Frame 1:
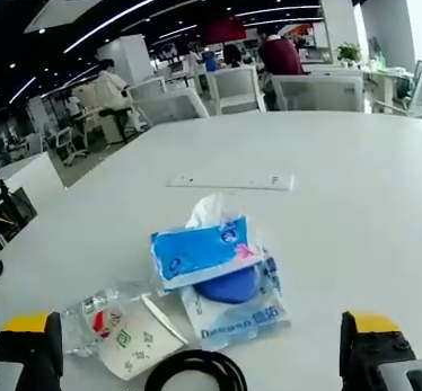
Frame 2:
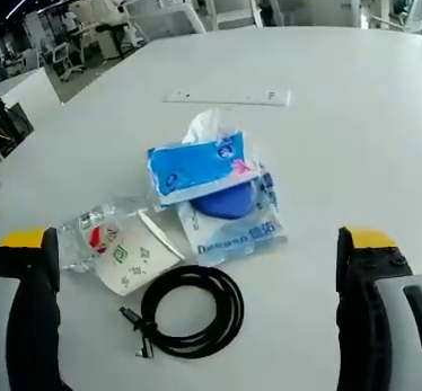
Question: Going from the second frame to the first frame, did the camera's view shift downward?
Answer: no

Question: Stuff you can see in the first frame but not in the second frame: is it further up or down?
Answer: up

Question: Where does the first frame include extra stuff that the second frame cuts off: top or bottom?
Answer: top

